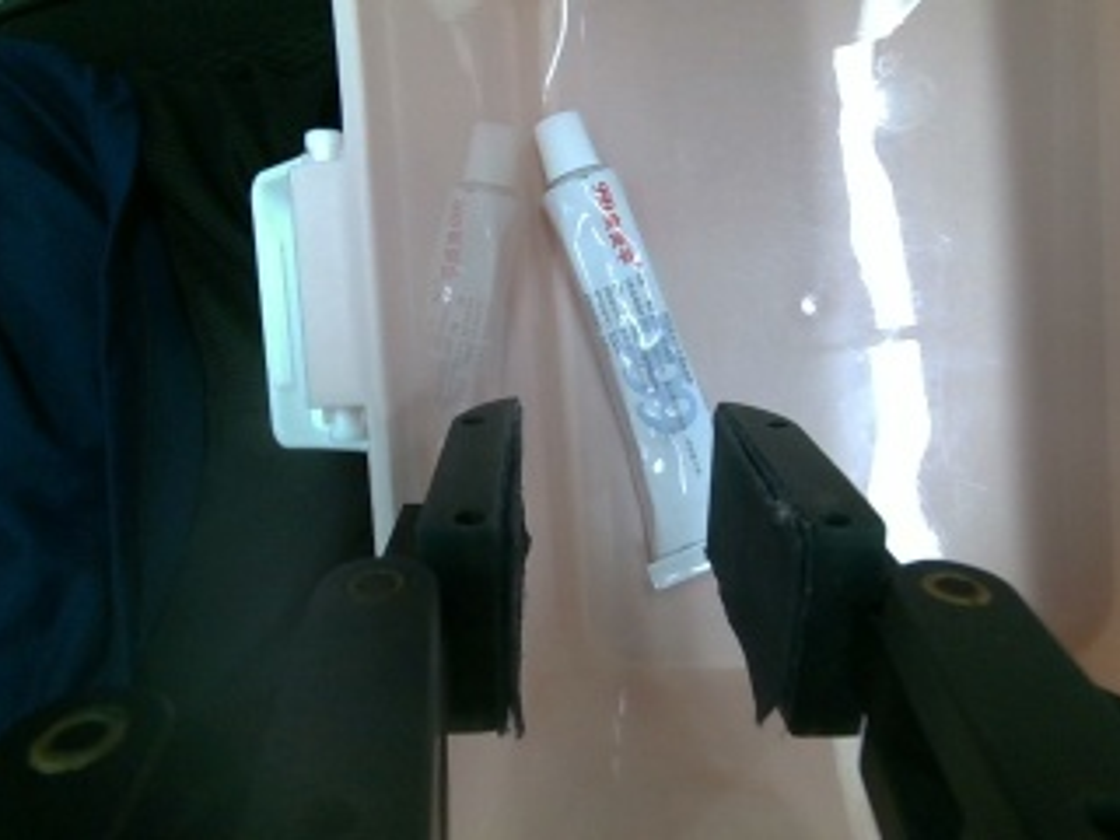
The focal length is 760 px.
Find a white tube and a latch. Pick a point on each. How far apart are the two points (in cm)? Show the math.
White tube: at (624, 316), depth ~ 19.8 cm
Latch: at (320, 299), depth ~ 9.9 cm
Offset in the image plane ~ 5.0 cm
Depth offset = 19.8 - 9.9 = 9.9 cm
Total distance = sqrt(offset in the image plane**2 + depth offset**2) = sqrt(5.0**2 + 9.9**2) = 11.1 cm
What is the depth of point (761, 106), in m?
0.208
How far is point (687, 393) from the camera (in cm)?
20.1
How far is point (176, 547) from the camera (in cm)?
30.2
